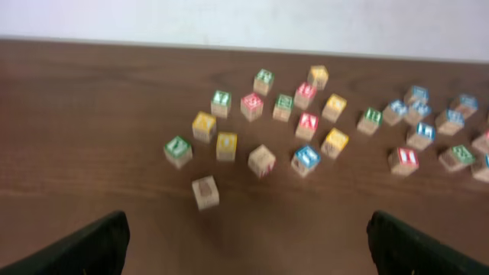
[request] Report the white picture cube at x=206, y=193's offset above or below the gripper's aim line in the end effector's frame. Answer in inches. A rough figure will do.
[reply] 6 inches down
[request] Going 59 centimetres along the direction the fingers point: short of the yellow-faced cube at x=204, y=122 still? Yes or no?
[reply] No
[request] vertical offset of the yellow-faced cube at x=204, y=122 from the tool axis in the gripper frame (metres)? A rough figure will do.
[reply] 0.08 metres down
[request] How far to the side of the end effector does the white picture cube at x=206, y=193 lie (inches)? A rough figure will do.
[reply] 2 inches to the left
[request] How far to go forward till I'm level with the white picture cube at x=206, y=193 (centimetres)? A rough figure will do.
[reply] 20 centimetres
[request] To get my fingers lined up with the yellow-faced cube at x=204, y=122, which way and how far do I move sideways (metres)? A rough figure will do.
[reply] 0.07 metres to the left
